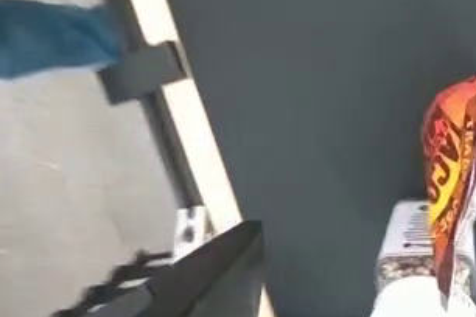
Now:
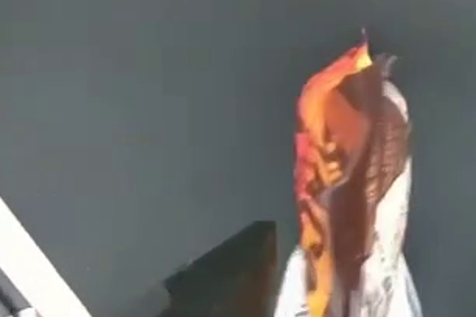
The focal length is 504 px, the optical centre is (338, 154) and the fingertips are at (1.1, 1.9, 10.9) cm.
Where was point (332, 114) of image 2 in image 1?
[472, 110]
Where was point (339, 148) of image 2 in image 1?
[475, 131]
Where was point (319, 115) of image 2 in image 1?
[461, 110]
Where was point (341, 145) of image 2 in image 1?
out of view
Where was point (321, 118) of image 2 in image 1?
[462, 112]
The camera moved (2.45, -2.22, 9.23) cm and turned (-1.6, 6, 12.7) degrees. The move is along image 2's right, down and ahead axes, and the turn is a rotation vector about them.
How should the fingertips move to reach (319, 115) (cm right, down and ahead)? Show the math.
In image 1: (461, 110)
Lens distortion: small
With the camera's turn undone = (461, 110) rotated by (1.6, -6, -12.7) degrees = (393, 77)
Shift in x = 393 − 319 = 74 px
Pixels from centre = 393 − 338 = 55 px
Depth = (focal length × move right − pixels from centre × move ahead) / shift = (504 × 2.45 − 55 × 9.23) / 74 = (1234.8 − 507.65) / 74 = 727.15 / 74 = 9.8 cm
Right of the camera = (x − centre x) × depth / focal length = (319 − 338) × 9.8 / 504 = -0.4 cm
Down from the camera = (y − centre y) × depth / focal length = (115 − 154) × 9.8 / 504 = -0.8 cm
From the fingertips = (right, down, depth) − fingertips = (-0.4, -0.8, 9.8) − (1.1, 1.9, 10.9) = (-1.5, -2.7, -1.1) cm
Would closing now pinch that exact spot? no
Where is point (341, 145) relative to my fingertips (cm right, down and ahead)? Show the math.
In image 1: out of view, so can't triangulate
Depth by eye ≈ 10.0 cm
Right of the camera = (x − centre x) × depth / focal length = (341 − 338) × 10.0 / 504 = 0.1 cm
Down from the camera = (y − centre y) × depth / focal length = (145 − 154) × 10.0 / 504 = -0.2 cm
From the fingertips = (right, down, depth) − fingertips = (0.1, -0.2, 10.0) − (1.1, 1.9, 10.9) = (-1.0, -2.1, -0.9) cm
Would closing now pinch that exact spot? no
